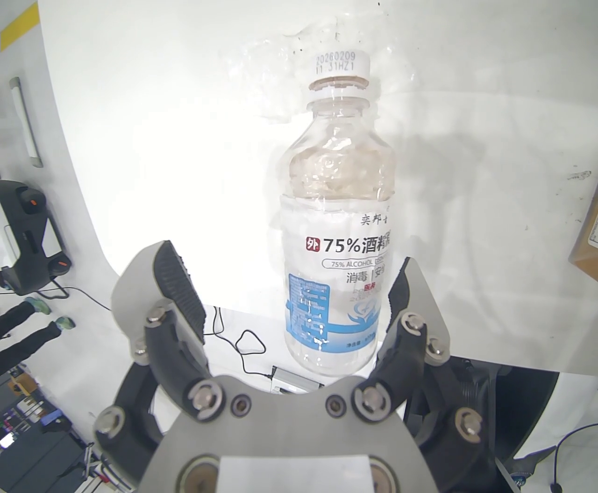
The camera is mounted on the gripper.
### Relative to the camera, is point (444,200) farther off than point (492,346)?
no

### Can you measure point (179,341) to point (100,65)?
248 millimeters

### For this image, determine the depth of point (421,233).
150 millimeters

